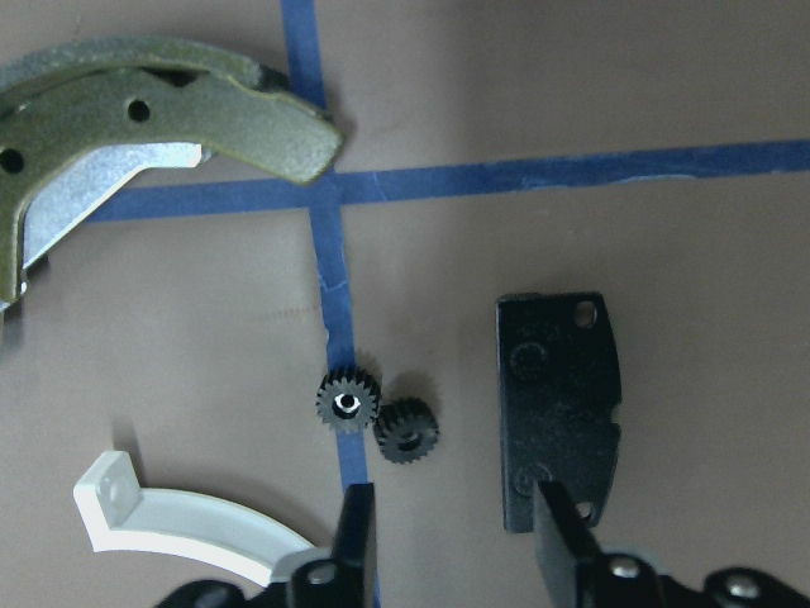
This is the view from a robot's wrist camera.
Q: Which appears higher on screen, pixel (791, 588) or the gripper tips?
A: the gripper tips
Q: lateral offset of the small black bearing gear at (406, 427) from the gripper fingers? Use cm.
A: 1.3 centimetres to the left
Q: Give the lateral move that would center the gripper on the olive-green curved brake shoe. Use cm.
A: 10.1 centimetres to the left
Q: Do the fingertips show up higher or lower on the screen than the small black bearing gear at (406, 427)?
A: lower
